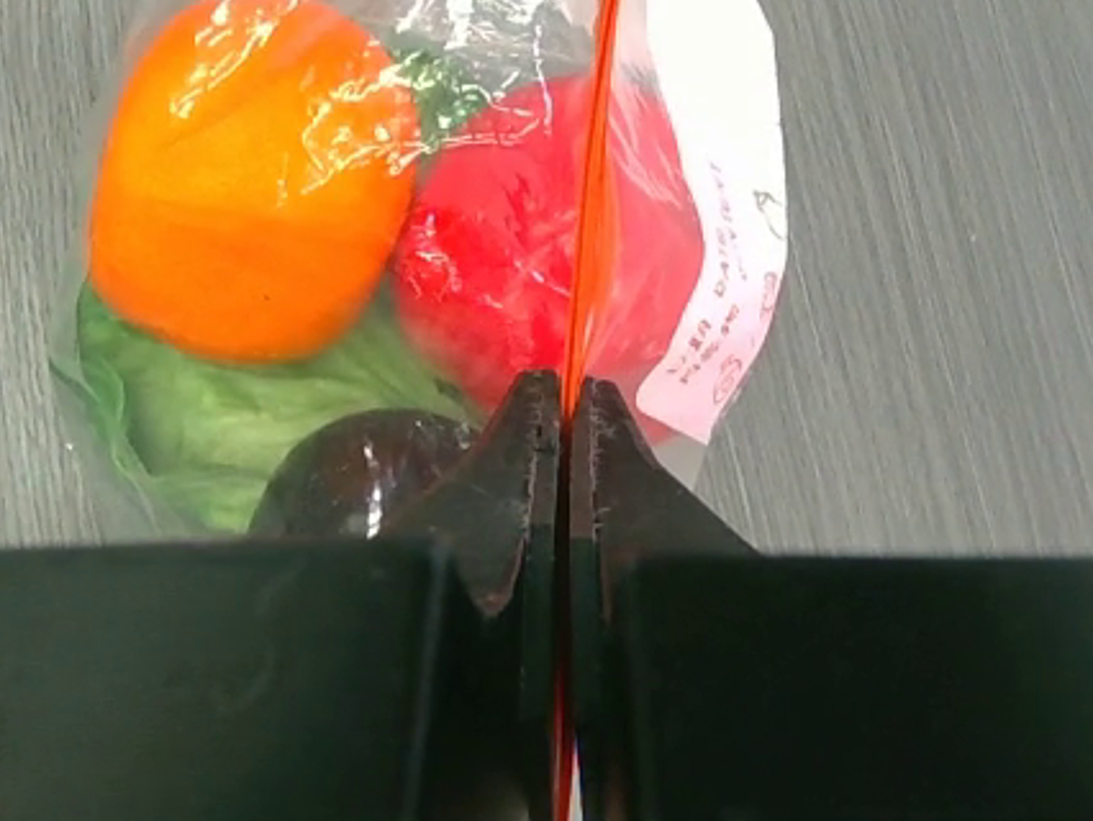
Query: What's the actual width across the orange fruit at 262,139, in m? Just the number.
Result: 0.053
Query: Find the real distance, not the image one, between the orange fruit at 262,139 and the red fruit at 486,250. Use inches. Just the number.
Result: 1.7
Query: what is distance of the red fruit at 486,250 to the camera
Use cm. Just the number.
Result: 17.8
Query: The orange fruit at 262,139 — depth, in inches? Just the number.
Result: 7.0
